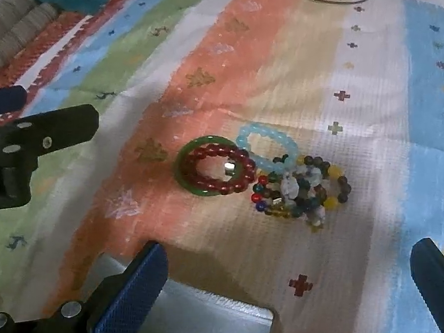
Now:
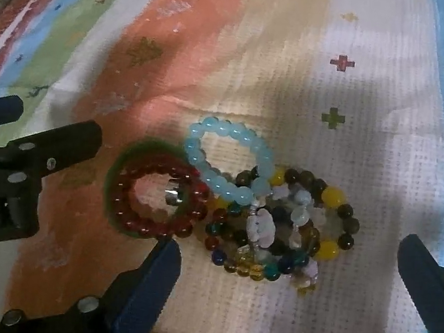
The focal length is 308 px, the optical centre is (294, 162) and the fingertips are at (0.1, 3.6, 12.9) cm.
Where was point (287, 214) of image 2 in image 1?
[306, 181]
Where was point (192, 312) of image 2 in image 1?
[239, 241]
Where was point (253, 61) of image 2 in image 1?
[282, 91]
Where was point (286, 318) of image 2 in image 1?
[304, 245]
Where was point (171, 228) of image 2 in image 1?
[229, 186]
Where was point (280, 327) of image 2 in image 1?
[300, 251]
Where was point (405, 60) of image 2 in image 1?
[384, 95]
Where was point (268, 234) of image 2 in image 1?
[295, 190]
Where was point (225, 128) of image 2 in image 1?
[264, 131]
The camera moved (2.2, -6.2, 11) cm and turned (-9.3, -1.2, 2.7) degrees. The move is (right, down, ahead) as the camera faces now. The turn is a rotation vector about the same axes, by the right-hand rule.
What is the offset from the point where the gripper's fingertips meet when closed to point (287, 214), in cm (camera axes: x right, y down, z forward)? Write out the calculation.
Match in image 1: (306, 181)
Lens distortion: small
Corrected for the turn = (306, 181) rotated by (9.3, 1.2, -2.7) degrees = (312, 130)
Parallax in y = 130 - 214 = -84 px
Pixels from centre = 130 - 162 = -32 px
Depth = (focal length * move down - pixels from centre * move ahead) / parallax = (308 * (-6.2) - (-32) * 11) / (-84) = (-1909.6 - (-352)) / (-84) = -1557.6 / (-84) = 18.5 cm
Right of the camera = (x - centre x) * depth / focal length = (287 - 294) * 18.5 / 308 = -0.4 cm
Down from the camera = (y - centre y) * depth / focal length = (214 - 162) * 18.5 / 308 = 3.1 cm
Offset = (right, down, depth) - fingertips = (-0.4, 3.1, 18.5) - (0.1, 3.6, 12.9) = (-0.5, -0.5, 5.6) cm
If I closed now, would that point be between the fingertips? no
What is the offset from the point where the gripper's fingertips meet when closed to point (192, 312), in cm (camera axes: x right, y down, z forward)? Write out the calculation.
Match in image 1: (239, 241)
Lens distortion: too large to triangulate
Depth: about 16.5 cm
Right of the camera: about -6.2 cm
Down from the camera: about 9.2 cm
Offset = (right, down, depth) - fingertips = (-6.2, 9.2, 16.5) - (0.1, 3.6, 12.9) = (-6.3, 5.6, 3.6) cm
If I closed now, would that point be between the fingertips? no
